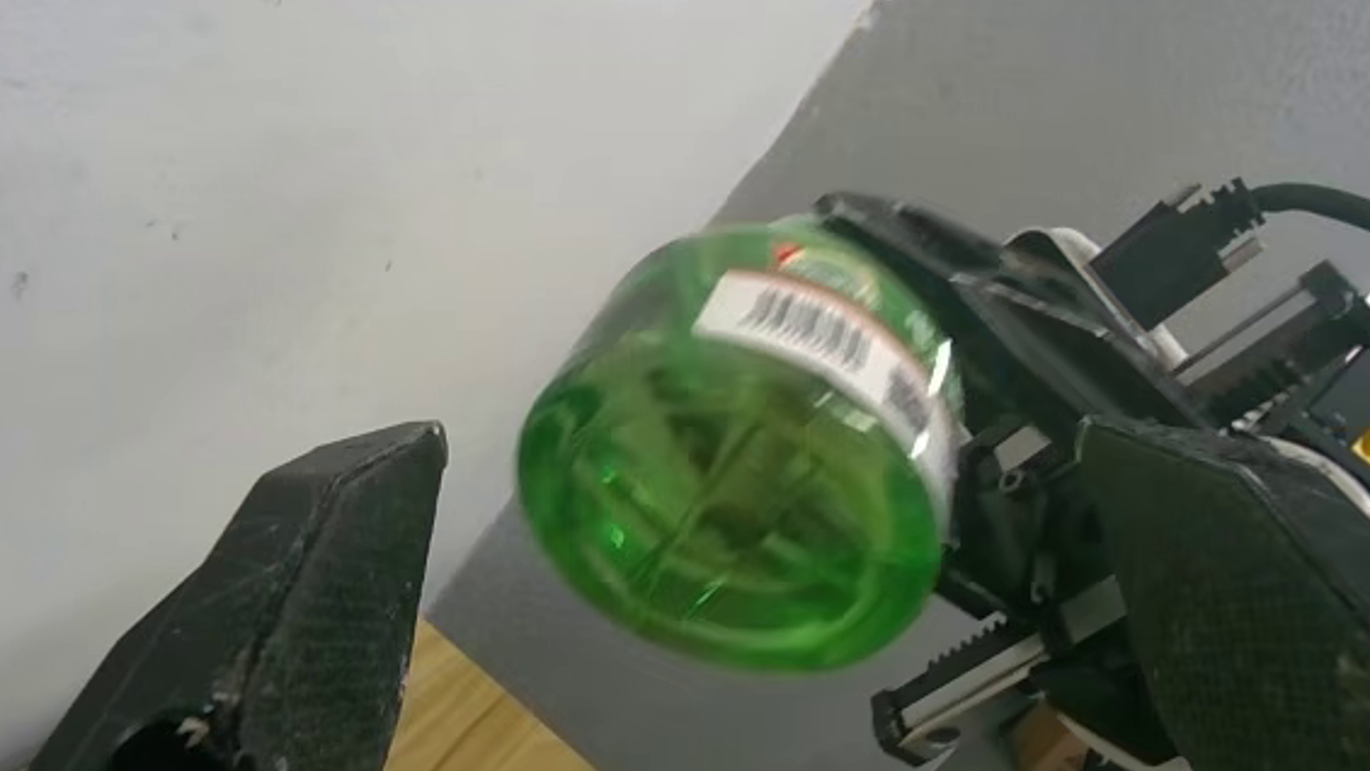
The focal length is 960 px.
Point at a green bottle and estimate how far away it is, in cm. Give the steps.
Location: (733, 461)
Opposite edges: (637, 632), (891, 277)
Apparent span = √((891 - 637)² + (632 - 277)²) = 437 px
Real span ≈ 5.3 cm
Distance = focal length · real span / apparent span = 960 · 5.3 / 437 = 11.6 cm
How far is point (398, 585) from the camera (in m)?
0.09
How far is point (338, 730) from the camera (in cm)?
7.4
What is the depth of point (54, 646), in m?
0.33
